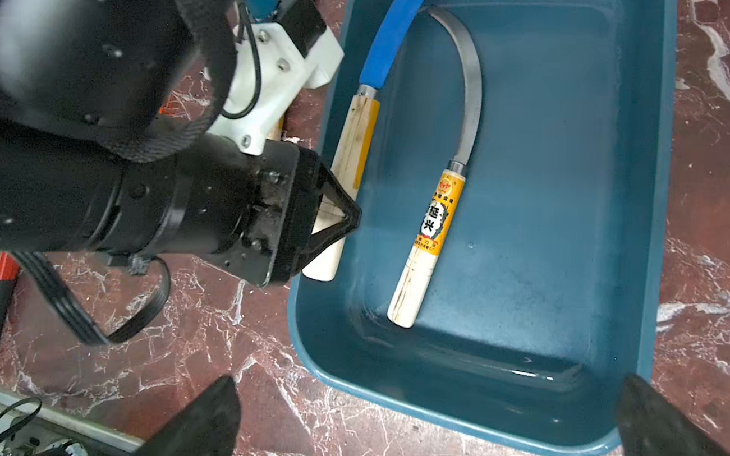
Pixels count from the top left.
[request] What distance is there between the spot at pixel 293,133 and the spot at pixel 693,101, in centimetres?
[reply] About 37.2 centimetres.
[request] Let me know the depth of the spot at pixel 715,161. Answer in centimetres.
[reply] About 25.2 centimetres.
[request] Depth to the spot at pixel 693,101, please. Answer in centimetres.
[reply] About 25.9 centimetres.
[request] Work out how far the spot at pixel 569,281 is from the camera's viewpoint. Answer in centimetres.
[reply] About 28.8 centimetres.
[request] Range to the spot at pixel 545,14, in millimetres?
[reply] About 307 millimetres.
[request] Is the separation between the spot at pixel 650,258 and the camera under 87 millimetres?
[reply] No.
